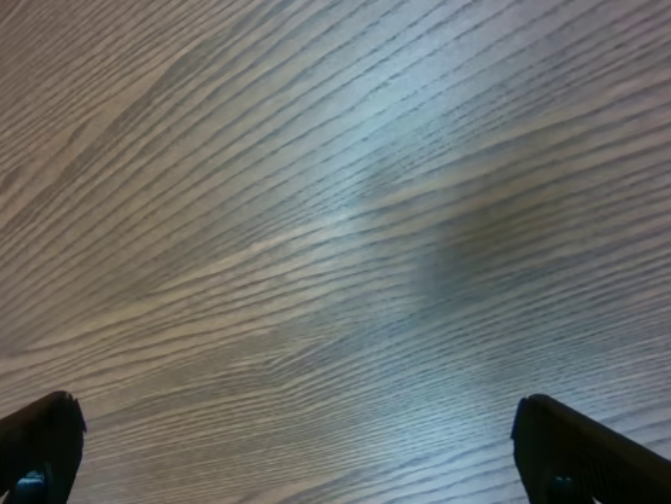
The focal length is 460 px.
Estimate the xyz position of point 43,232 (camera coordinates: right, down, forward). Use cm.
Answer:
(-21.3, -1.4, 31.7)

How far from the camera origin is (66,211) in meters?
0.309

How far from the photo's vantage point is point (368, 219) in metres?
0.265

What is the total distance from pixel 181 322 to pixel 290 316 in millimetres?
80

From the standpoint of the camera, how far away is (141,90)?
275 mm

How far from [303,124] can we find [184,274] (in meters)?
0.126

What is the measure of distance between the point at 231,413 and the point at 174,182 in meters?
0.163

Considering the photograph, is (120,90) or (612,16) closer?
(612,16)

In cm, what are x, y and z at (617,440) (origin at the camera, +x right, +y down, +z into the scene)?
(4.3, 2.9, 7.5)

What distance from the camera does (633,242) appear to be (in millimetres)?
240

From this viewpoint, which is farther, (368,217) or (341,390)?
(341,390)

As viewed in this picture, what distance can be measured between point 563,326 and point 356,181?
13.6 cm

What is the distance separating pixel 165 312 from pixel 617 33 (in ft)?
0.979

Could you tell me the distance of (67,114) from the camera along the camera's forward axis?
0.290 meters

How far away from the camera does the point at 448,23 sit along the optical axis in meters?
0.233

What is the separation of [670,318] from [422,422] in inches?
5.58

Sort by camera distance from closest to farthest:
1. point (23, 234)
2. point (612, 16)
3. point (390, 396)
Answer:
point (612, 16), point (390, 396), point (23, 234)

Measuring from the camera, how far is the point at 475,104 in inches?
9.43

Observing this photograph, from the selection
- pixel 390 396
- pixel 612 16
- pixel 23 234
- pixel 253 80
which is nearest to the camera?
pixel 612 16

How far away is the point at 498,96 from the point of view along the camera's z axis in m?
0.236

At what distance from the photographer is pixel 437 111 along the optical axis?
244 mm

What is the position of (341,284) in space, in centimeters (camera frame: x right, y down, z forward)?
(0.3, 1.9, 27.8)

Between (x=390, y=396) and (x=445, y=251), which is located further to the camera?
(x=390, y=396)
